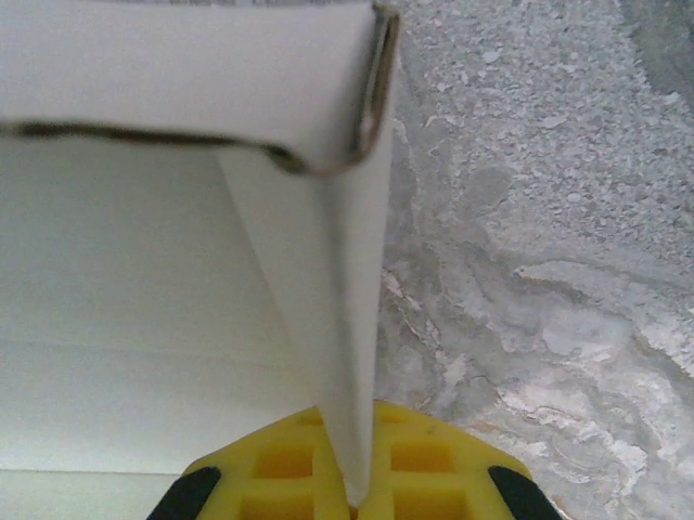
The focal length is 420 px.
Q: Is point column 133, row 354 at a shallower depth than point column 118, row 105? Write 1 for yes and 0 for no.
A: 0
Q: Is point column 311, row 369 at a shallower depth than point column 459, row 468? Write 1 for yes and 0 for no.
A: 0
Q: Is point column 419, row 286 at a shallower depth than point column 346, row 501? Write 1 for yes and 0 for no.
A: 0
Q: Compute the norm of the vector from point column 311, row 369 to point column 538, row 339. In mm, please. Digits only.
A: 65
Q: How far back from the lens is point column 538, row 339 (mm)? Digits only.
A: 119
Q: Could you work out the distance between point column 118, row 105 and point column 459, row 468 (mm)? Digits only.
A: 103
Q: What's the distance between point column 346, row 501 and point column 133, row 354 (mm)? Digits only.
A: 91
